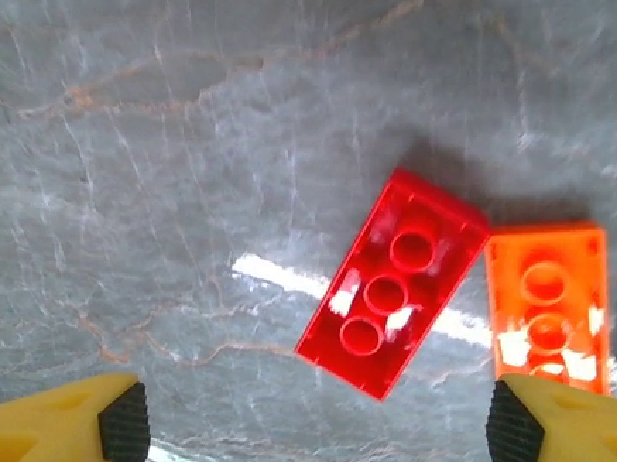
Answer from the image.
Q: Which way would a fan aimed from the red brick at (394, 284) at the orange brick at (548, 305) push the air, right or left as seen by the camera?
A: right
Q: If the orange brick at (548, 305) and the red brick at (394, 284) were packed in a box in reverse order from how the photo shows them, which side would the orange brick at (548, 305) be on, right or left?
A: left
